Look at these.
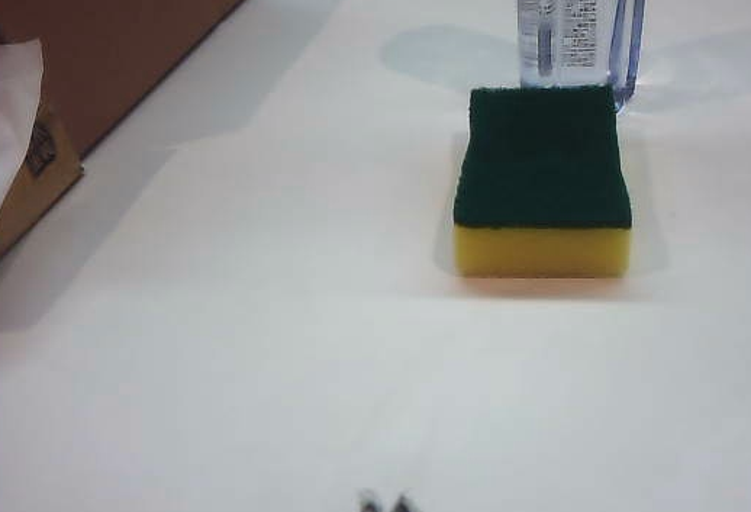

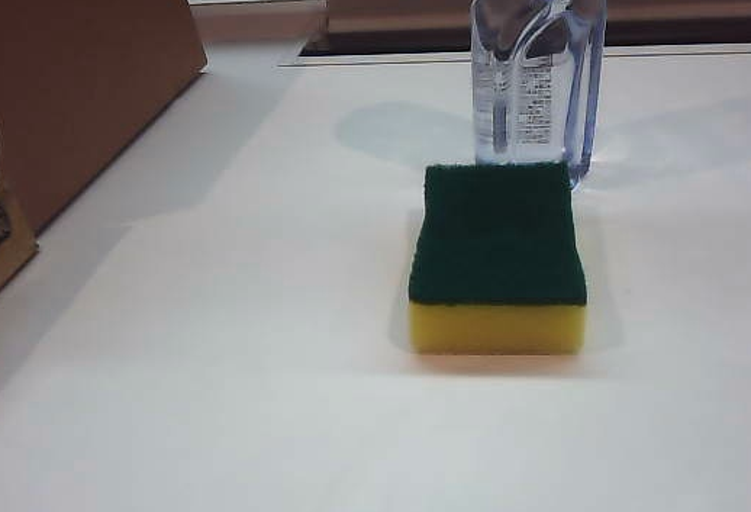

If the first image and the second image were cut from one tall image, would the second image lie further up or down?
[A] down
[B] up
[B]
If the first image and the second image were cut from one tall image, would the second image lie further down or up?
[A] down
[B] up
[B]
